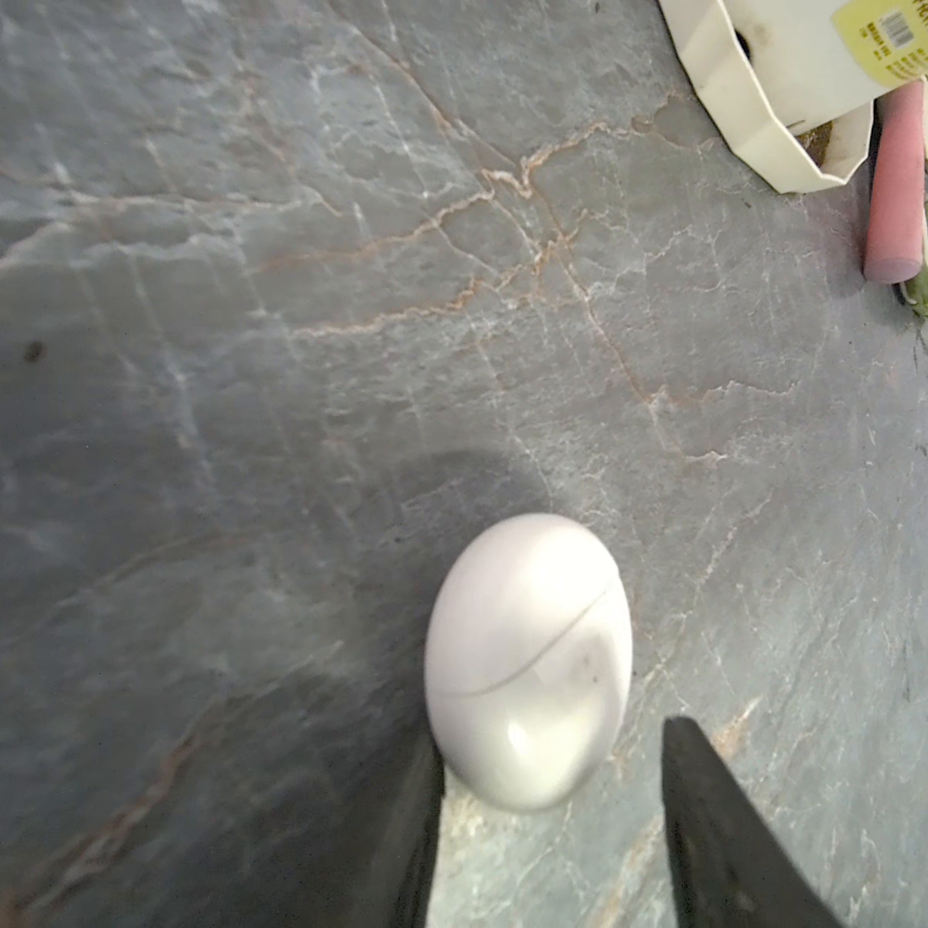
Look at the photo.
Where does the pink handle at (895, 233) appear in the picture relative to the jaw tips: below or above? Above.
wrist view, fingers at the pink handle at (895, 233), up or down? Up.
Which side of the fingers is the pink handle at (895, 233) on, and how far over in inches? 7.3 inches right.
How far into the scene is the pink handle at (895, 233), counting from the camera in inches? 10.6 inches.
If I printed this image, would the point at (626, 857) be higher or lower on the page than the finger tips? Lower.
